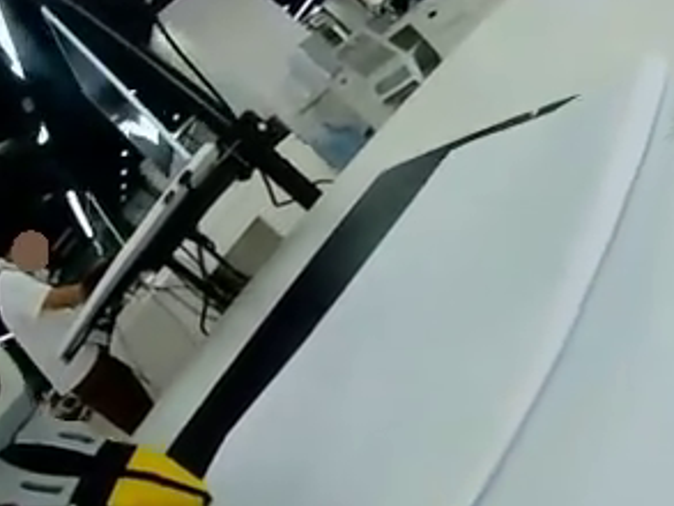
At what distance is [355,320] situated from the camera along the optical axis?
9.84 inches

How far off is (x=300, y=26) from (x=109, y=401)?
3873 millimetres

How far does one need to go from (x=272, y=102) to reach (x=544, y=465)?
441.6 cm

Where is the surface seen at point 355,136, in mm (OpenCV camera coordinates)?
(171, -1028, 4195)

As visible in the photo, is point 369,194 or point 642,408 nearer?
point 642,408

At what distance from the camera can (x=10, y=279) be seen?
1.871 meters

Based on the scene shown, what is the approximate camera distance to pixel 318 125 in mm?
4261

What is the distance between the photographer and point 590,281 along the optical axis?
13.3 centimetres

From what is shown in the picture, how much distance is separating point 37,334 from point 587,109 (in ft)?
7.477

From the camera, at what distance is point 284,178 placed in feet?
2.065

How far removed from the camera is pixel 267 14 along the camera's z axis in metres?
4.361

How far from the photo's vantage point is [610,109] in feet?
0.661

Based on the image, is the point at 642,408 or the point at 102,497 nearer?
the point at 642,408

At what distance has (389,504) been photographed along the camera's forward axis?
4.95 inches

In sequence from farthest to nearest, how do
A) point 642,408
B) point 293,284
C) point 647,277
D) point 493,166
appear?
point 293,284, point 493,166, point 647,277, point 642,408

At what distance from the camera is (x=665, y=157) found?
142mm

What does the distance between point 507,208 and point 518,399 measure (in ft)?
0.375

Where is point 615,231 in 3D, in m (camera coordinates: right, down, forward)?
(0.090, -0.011, 0.140)

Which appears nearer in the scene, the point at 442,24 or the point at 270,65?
the point at 442,24

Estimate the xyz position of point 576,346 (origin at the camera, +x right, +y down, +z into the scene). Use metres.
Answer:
(0.065, 0.022, 0.119)

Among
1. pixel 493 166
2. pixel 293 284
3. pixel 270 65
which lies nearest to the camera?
pixel 493 166

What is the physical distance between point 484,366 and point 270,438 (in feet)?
0.395

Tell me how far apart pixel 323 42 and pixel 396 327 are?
3.792 m
